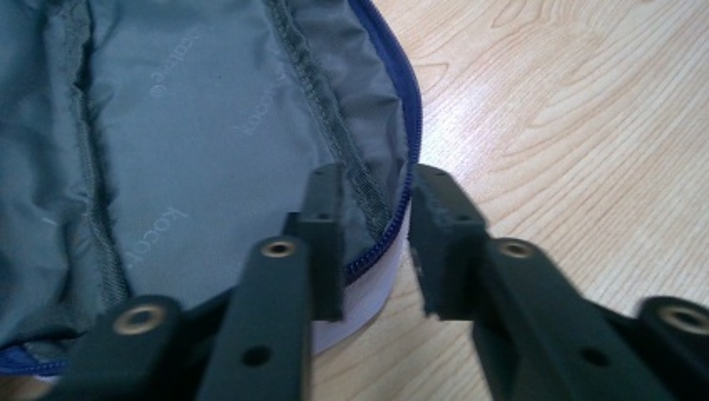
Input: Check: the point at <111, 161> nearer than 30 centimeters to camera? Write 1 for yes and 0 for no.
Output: 1
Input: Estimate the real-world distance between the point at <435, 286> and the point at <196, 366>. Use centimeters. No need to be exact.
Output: Estimated: 5 centimeters.
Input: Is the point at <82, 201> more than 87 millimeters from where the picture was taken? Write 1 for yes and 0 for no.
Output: 1
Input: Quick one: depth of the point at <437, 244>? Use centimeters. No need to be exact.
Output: Approximately 8 centimeters.
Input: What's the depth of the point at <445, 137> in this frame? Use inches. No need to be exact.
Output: Close to 6 inches.
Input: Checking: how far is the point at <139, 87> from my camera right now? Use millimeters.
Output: About 159 millimeters.
